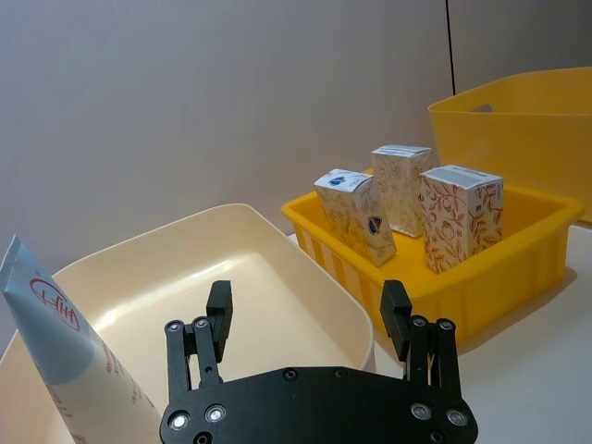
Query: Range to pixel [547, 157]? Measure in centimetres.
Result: 37.4 centimetres
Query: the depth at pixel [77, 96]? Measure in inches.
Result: 15.1 inches
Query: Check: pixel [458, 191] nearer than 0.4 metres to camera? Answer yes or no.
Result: yes
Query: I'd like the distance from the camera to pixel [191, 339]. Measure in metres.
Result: 0.158 metres
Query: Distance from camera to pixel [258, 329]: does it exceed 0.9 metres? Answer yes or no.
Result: no
